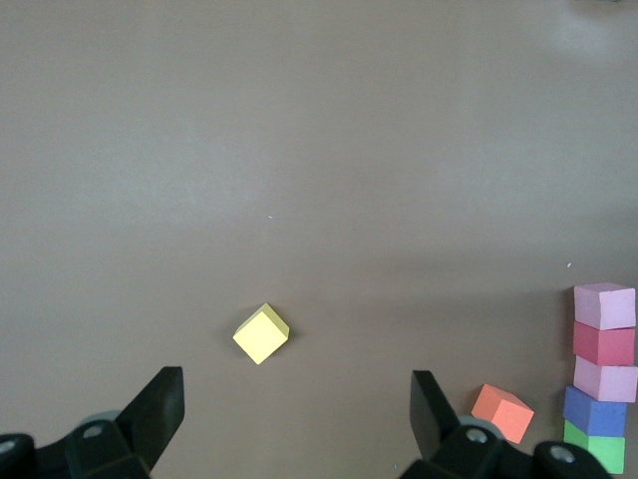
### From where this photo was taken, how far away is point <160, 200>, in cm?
63.9 cm

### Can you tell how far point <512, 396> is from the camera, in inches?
26.3 in

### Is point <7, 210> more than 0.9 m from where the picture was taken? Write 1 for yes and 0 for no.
0

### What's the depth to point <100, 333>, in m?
0.654 m

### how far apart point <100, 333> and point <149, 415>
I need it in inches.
24.9 in

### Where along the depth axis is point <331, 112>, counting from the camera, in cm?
63.8 cm

